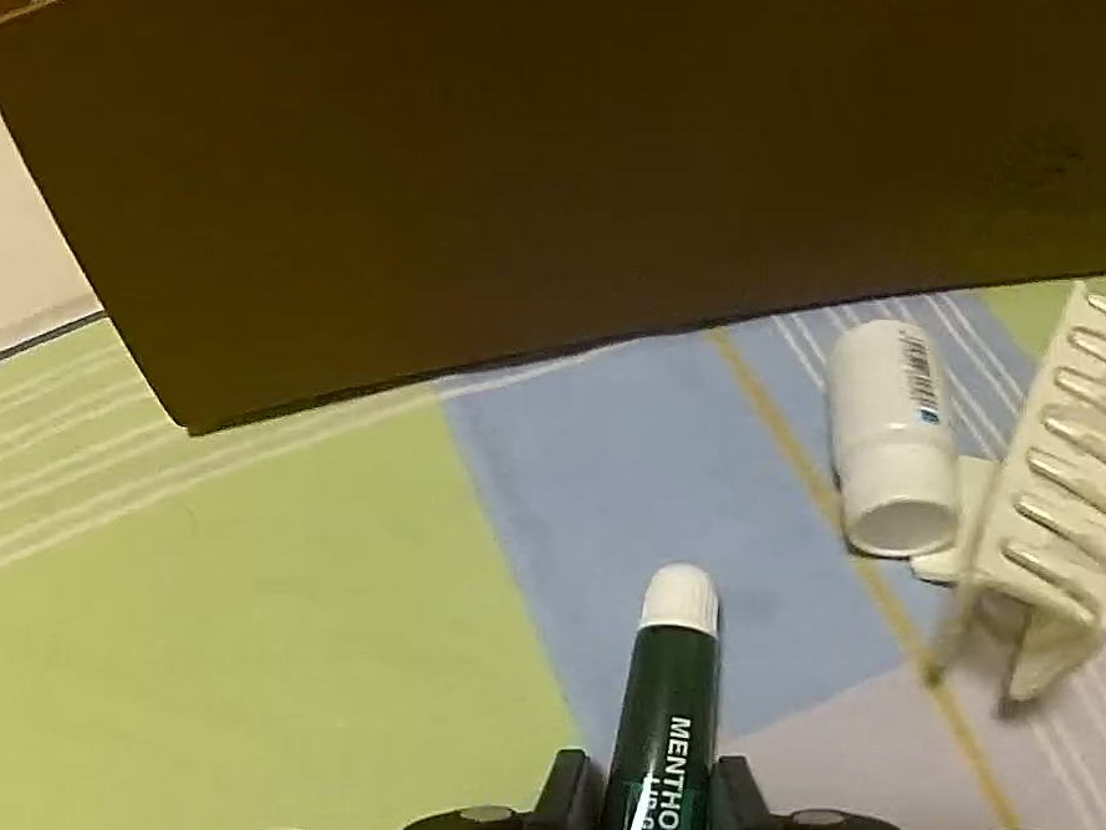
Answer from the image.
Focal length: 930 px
### Between the small white bottle at pixel [890, 438] and the dark green Mentholatum tube, which would max() with key set to pixel x return, the small white bottle at pixel [890, 438] or the dark green Mentholatum tube? Answer in JSON.
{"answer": "the small white bottle"}

### Pushing the dark green Mentholatum tube in a straight line until it touches the small white bottle at pixel [890, 438]: which way does the dark green Mentholatum tube travel in the camera's view, right or left? Answer in JSON.
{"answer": "right"}

